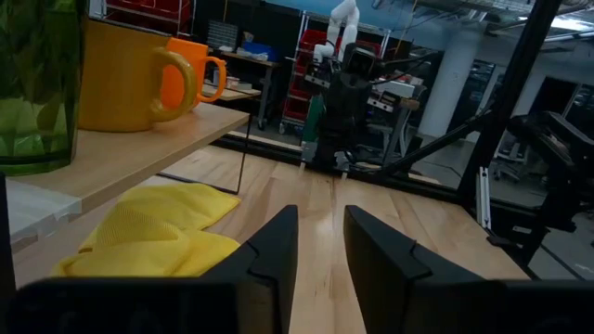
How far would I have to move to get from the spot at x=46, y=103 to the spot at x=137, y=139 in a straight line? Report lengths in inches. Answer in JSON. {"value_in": 4.1}
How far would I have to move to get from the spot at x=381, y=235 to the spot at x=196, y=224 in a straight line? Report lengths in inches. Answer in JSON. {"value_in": 15.1}
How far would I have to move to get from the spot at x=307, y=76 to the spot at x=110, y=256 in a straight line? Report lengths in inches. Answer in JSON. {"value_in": 17.0}
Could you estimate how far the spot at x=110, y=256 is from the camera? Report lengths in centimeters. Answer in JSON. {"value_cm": 29.5}
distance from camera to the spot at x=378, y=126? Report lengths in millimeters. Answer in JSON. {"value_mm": 2633}
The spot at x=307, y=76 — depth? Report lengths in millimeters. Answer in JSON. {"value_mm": 570}
